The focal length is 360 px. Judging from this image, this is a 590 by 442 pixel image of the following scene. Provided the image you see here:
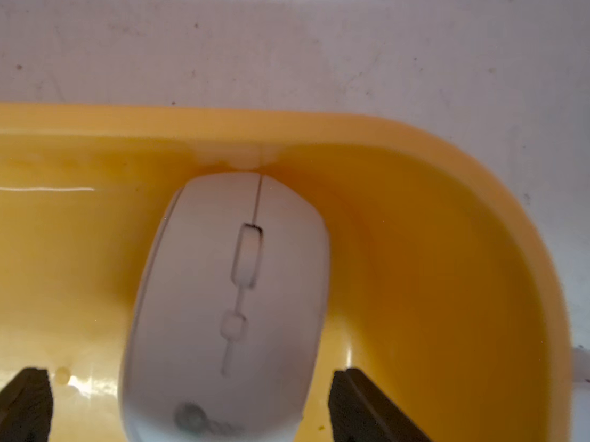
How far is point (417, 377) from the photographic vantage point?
0.128 m

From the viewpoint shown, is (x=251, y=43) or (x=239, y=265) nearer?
(x=239, y=265)

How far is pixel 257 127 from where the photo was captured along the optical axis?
67 millimetres

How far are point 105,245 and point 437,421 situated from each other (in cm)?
11.5

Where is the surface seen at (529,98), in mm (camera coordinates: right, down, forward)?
(87, -46, 165)

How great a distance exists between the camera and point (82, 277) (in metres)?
0.120

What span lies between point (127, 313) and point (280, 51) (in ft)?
0.355

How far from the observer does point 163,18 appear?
118 millimetres

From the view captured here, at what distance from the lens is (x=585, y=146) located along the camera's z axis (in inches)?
6.87

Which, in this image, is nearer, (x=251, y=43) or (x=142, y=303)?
(x=142, y=303)

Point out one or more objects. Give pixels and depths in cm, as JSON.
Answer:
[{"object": "white mouse", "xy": [229, 309], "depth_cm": 9.0}]

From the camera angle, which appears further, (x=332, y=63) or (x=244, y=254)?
(x=332, y=63)

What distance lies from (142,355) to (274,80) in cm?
9.8

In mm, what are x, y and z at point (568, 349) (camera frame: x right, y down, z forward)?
(53, 23, 92)

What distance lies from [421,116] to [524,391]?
91mm

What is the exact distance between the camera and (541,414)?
9.3 centimetres

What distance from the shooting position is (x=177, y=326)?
8.6 cm

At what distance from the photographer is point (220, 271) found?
9.0 cm
